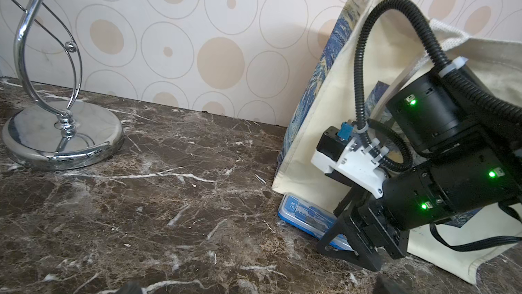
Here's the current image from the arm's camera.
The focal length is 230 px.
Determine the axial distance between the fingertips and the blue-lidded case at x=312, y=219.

220 millimetres

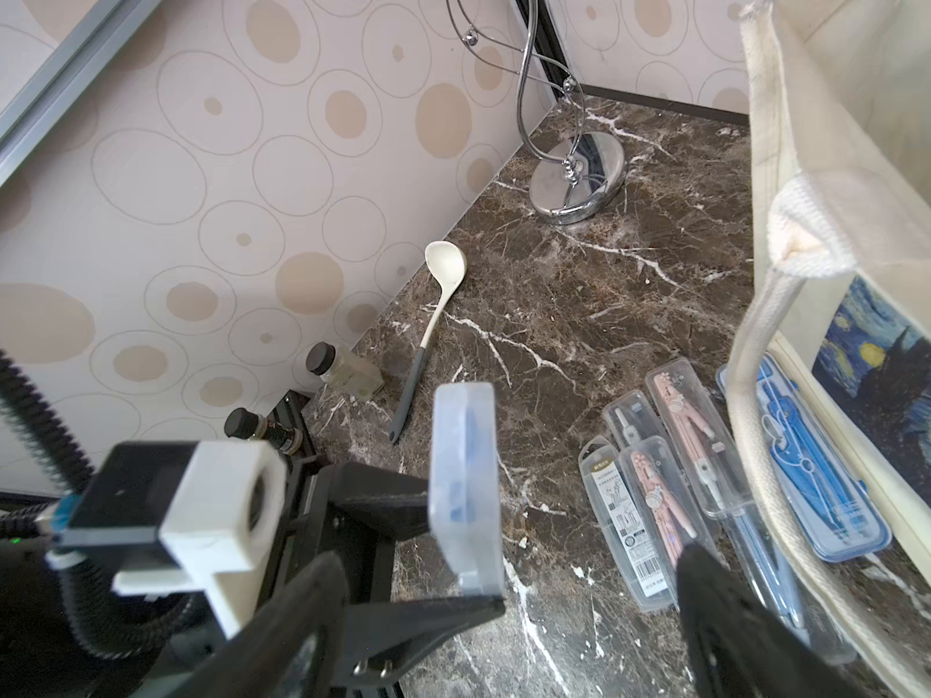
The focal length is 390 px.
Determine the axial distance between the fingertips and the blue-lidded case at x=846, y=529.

135 millimetres

